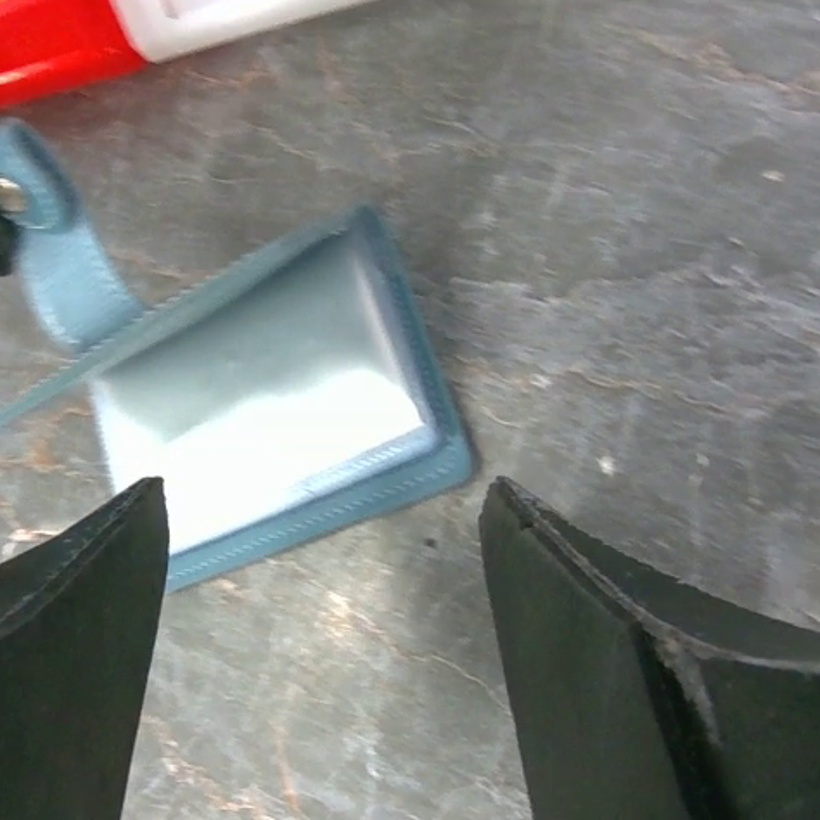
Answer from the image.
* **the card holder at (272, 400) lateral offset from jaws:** left 0.014 m
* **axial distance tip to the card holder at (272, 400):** 0.043 m
